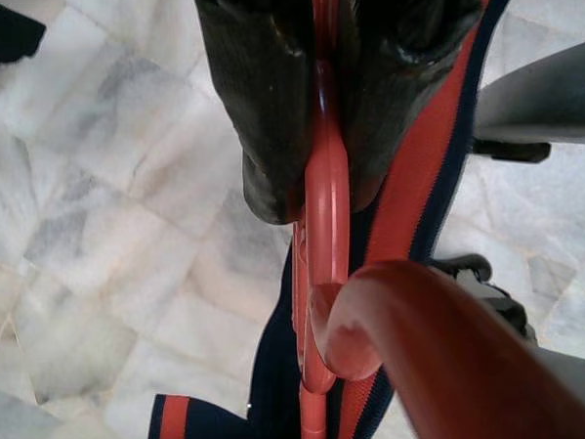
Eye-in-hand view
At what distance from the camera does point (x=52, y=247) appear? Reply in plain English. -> Point (x=52, y=247) appears at a camera distance of 874 millimeters.
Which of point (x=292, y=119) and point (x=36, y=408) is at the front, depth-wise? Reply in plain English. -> Measured from the camera, the closer of point (x=292, y=119) and point (x=36, y=408) is point (x=292, y=119).
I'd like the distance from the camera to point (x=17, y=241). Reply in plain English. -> The scene depth at point (x=17, y=241) is 882 millimeters.
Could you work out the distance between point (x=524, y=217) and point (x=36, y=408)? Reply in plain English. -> The 3D distance between point (x=524, y=217) and point (x=36, y=408) comes to 1187 millimeters.
